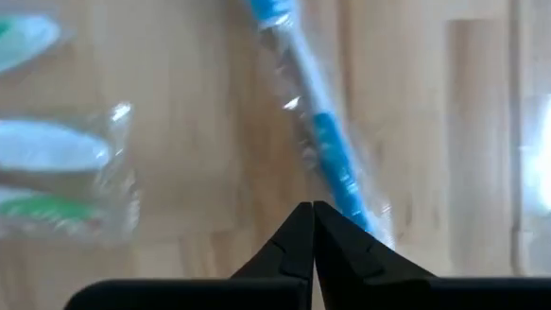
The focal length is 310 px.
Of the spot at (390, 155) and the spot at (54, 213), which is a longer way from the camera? spot at (390, 155)
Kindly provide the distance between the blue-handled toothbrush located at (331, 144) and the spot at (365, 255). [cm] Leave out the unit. 5.9
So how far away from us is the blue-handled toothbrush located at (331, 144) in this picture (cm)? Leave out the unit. 11.8
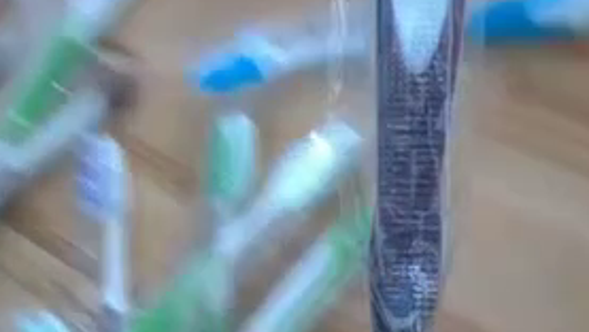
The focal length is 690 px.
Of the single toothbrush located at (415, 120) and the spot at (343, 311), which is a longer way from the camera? spot at (343, 311)
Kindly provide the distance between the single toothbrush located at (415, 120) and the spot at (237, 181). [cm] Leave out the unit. 13.9
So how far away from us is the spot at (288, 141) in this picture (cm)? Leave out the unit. 23.3
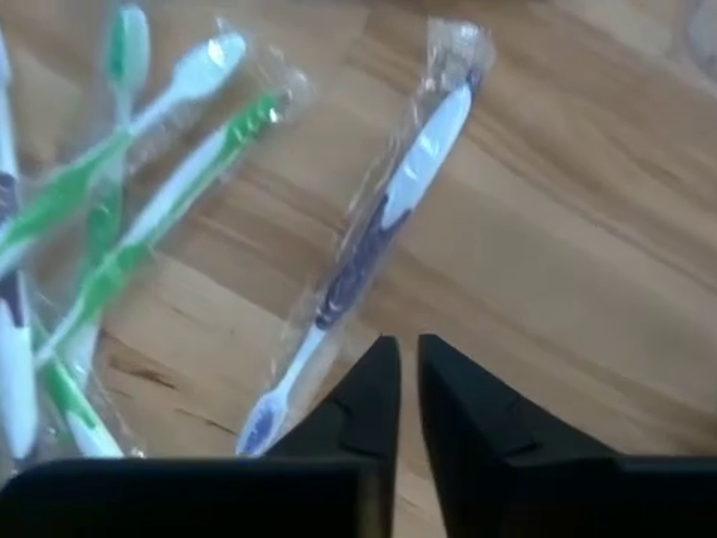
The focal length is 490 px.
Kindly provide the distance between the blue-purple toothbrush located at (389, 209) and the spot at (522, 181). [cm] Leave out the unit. 5.5
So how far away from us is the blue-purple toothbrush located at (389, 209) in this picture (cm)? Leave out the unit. 19.0
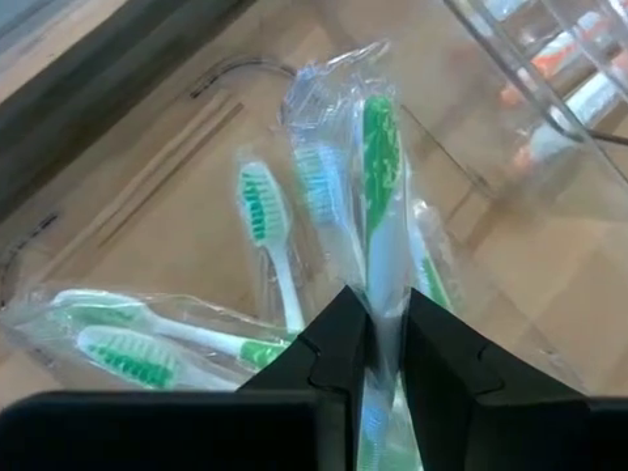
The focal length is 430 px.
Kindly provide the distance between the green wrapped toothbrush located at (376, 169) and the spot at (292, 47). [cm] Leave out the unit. 9.1
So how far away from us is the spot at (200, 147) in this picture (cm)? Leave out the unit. 16.0
